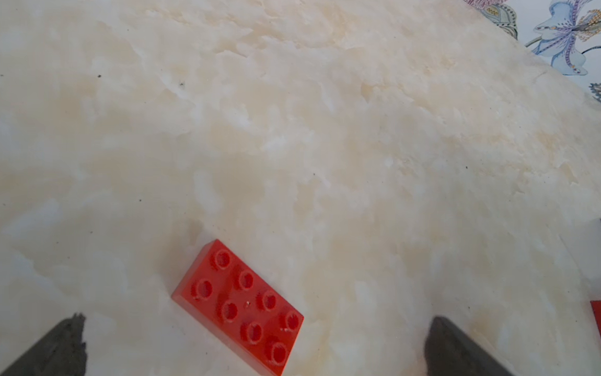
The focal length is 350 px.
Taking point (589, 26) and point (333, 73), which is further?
point (589, 26)

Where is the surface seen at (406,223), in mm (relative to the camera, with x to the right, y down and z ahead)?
(83, 24, 302)

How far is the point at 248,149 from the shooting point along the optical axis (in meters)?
0.234

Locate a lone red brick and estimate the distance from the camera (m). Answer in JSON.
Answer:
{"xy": [240, 307], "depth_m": 0.182}

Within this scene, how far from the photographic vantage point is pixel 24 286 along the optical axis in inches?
5.77

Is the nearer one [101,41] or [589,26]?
[101,41]

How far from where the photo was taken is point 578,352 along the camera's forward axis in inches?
14.97

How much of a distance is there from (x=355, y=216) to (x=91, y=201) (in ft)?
0.583

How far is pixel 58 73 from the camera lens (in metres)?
0.175

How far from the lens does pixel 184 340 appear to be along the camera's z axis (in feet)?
0.591

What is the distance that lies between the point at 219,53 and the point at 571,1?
592mm

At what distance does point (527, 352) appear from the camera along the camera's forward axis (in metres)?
0.336

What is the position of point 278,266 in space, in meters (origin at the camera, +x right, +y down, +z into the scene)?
(-0.015, 0.044, 0.223)

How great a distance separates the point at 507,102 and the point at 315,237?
0.378 meters

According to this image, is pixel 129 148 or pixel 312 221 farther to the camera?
pixel 312 221

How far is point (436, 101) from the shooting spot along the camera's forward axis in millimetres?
389

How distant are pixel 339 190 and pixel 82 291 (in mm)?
177

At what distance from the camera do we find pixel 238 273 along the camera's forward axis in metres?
0.186
